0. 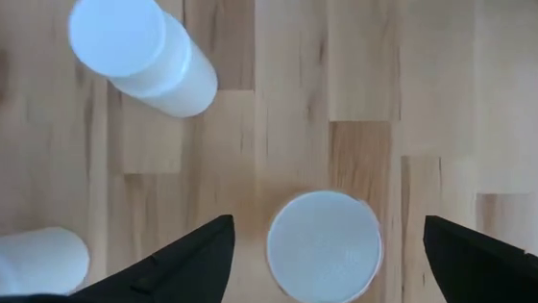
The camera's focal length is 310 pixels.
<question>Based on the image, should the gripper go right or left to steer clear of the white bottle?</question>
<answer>right</answer>
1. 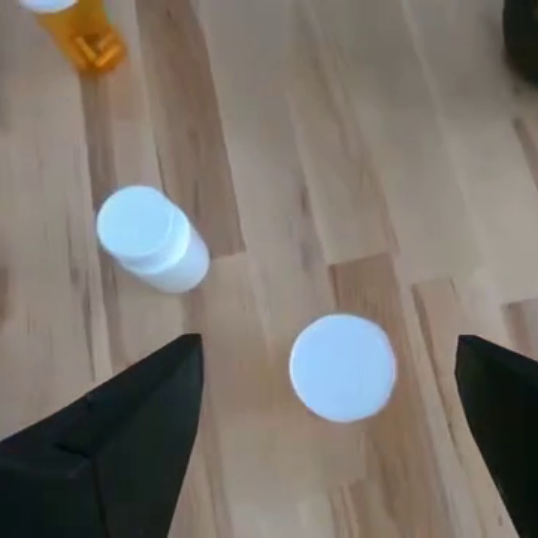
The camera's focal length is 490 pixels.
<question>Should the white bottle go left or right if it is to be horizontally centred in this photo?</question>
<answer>right</answer>
